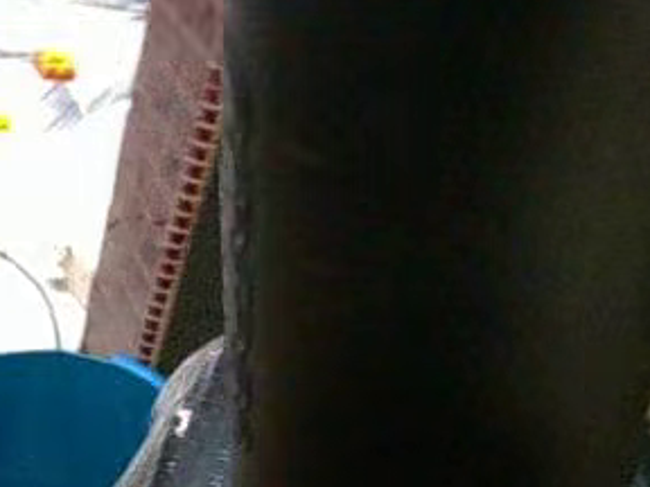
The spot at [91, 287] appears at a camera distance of 114 centimetres.
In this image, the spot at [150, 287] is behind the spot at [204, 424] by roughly 89 centimetres.
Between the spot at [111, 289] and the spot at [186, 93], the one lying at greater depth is the spot at [111, 289].
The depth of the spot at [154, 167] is 94 centimetres.
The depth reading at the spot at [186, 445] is 7 centimetres.
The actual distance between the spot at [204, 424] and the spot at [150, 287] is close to 91 centimetres.
